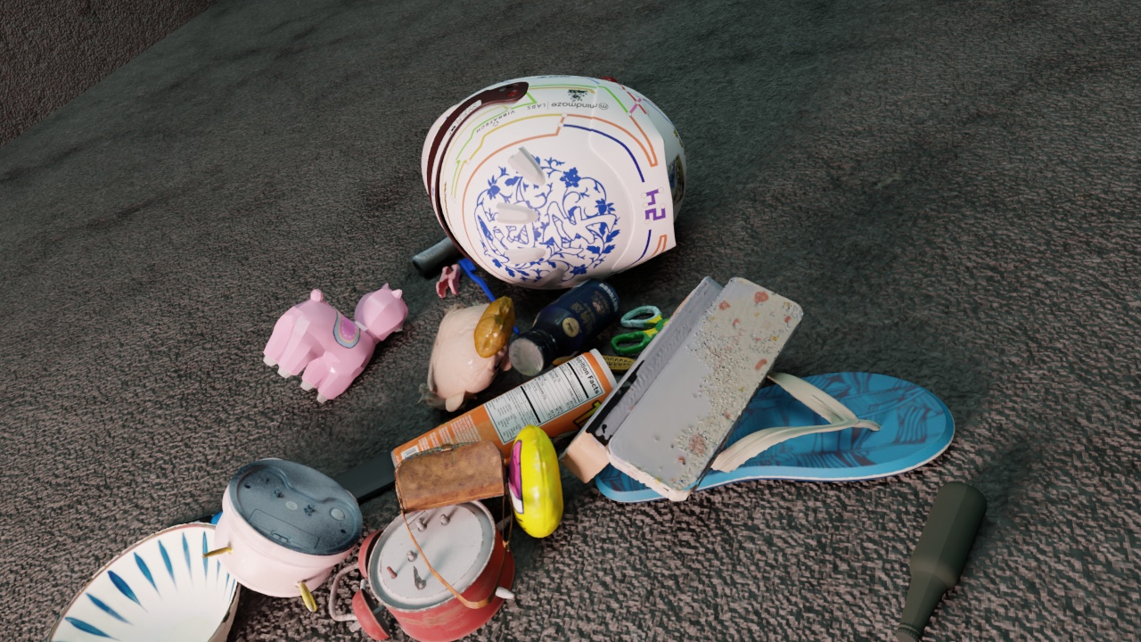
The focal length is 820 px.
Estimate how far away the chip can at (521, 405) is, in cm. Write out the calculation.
Edges: (393, 463), (604, 359)
Physical size parallel to the image plane: about 21.9 cm
Apparent size = sqrt((604 - 393)^2 + (463 - 359)^2) = 235 px
Distance = focal length * physical size / apparent size = 820 * 21.9 / 235 = 76.4 cm
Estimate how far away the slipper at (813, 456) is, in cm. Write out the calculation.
Edges: (600, 472), (954, 436)
Physical size parallel to the image plane: about 29.6 cm
Apparent size = sqrt((954 - 600)^2 + (472 - 436)^2) = 356 px
Distance = focal length * physical size / apparent size = 820 * 29.6 / 356 = 68.2 cm
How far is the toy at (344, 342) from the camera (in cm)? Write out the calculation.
Edges: (396, 289), (304, 390)
Physical size parallel to the image plane: about 15.5 cm
Apparent size = sqrt((396 - 304)^2 + (390 - 289)^2) = 137 px
Distance = focal length * physical size / apparent size = 820 * 15.5 / 137 = 92.8 cm
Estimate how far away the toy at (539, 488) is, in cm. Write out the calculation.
Edges: (527, 425), (541, 538)
Physical size parallel to the image plane: about 9.5 cm
Apparent size = sqrt((541 - 527)^2 + (538 - 425)^2) = 114 px
Distance = focal length * physical size / apparent size = 820 * 9.5 / 114 = 68.3 cm
